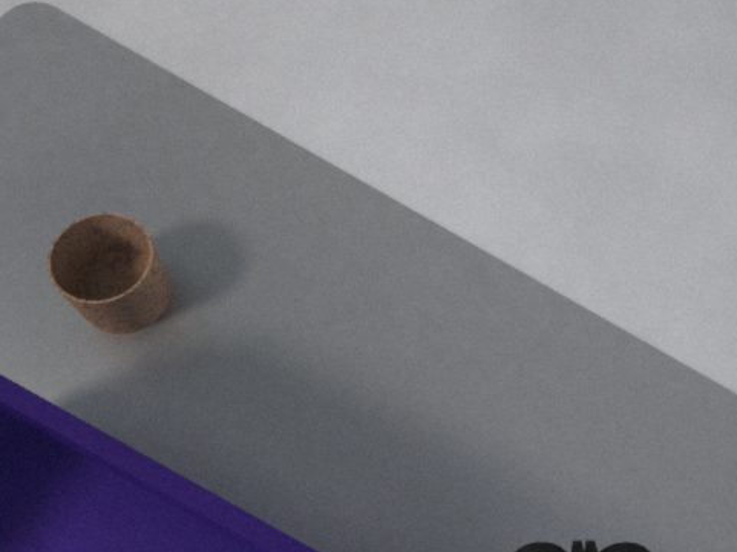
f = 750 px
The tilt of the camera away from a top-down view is 26 degrees.
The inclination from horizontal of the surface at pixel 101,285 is 0 degrees.
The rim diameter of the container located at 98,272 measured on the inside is 0.03 metres.
